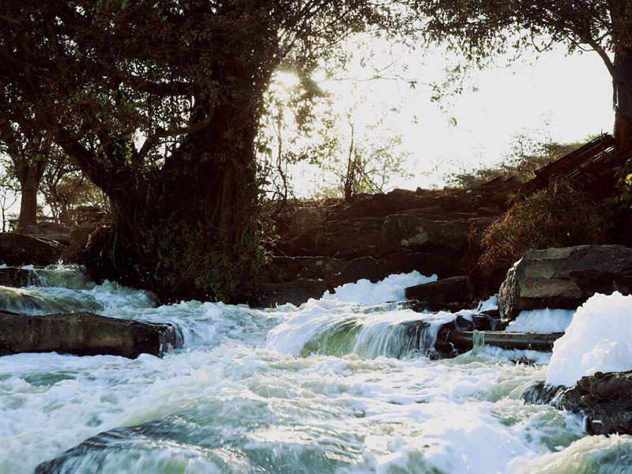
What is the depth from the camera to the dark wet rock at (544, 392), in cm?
512.5
